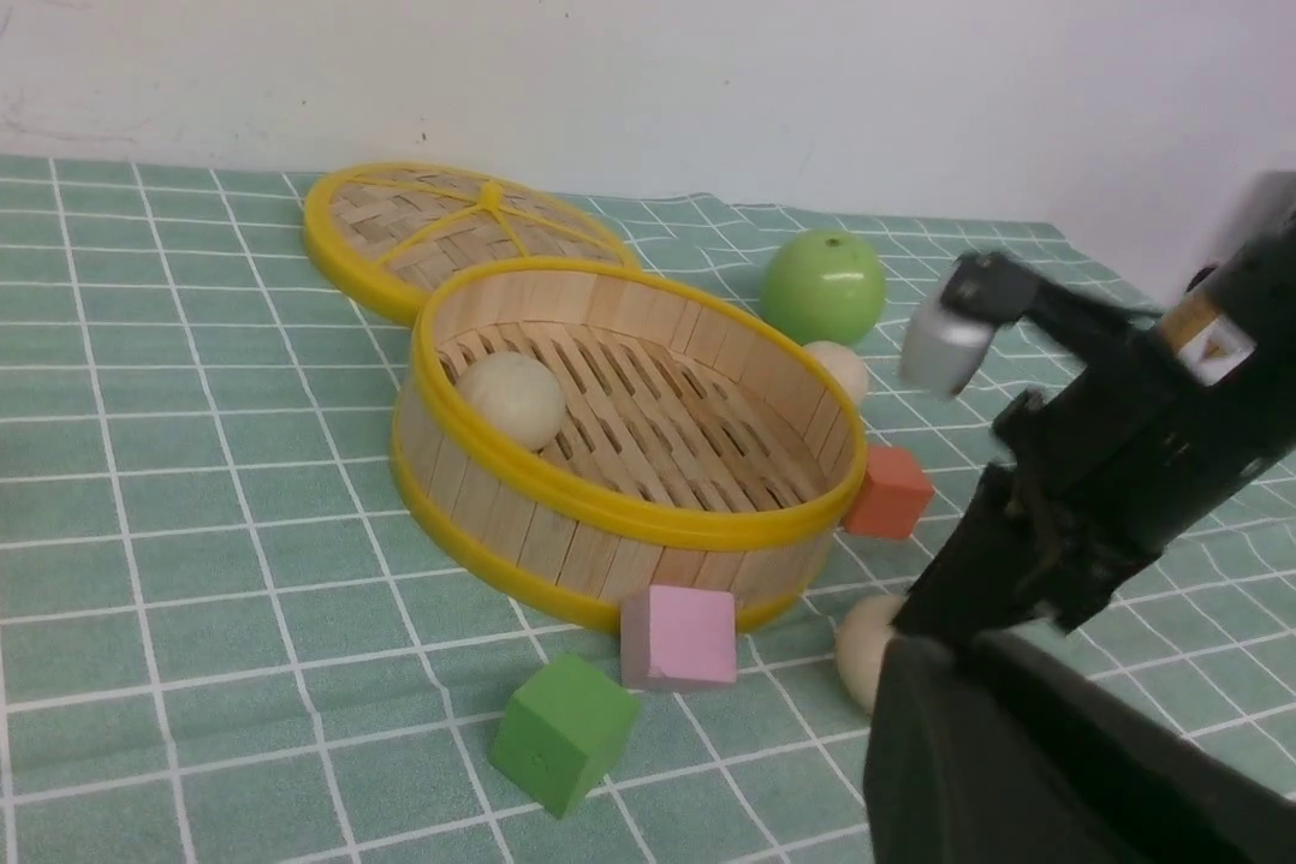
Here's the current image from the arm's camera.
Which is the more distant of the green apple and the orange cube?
the green apple

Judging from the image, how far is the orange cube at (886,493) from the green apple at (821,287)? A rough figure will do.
19 cm

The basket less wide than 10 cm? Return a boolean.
false

